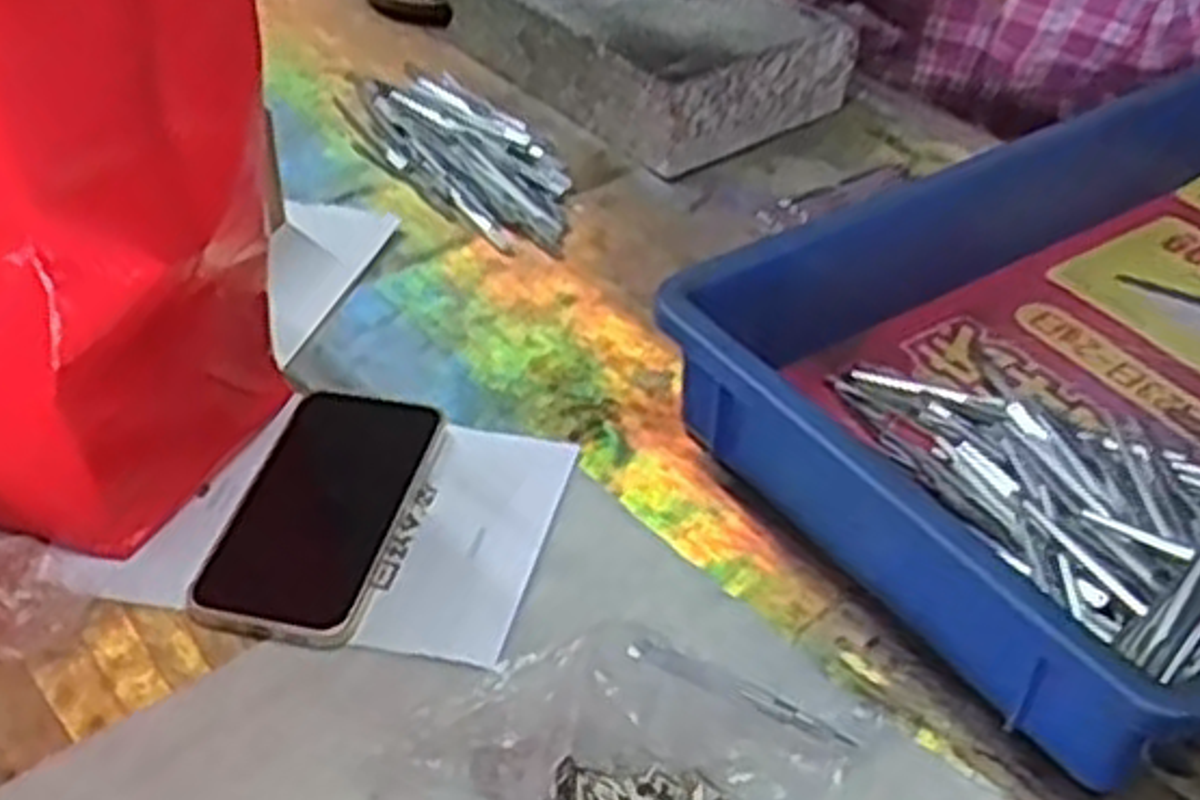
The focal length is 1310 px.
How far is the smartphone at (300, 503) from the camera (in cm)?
59.2
